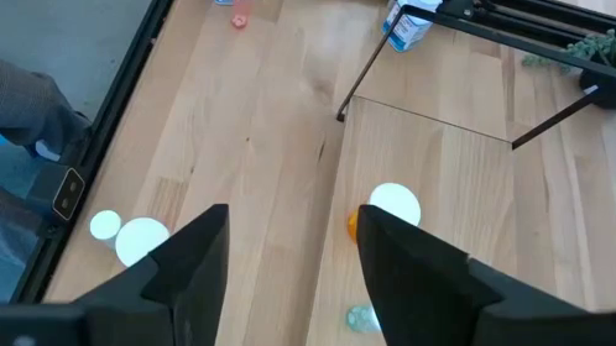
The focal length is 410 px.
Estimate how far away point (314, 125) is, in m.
0.496
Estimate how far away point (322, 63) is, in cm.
53.9
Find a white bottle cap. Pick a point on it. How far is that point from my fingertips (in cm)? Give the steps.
Where the fingertips would meet: at (293, 226), depth ≈ 10.9 cm
White bottle cap: at (144, 234), depth ≈ 34.8 cm
Forward = object depth − fingertip depth = 34.8 − 10.9 = 23.9 cm
Right of the fingertips ≈ -10.6 cm
Down from the fingertips ≈ 4.7 cm
Distance = √(forward² + right² + down²) = √(23.9² + (-10.6)² + 4.7²) = 26.6 cm
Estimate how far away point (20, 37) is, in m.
1.431
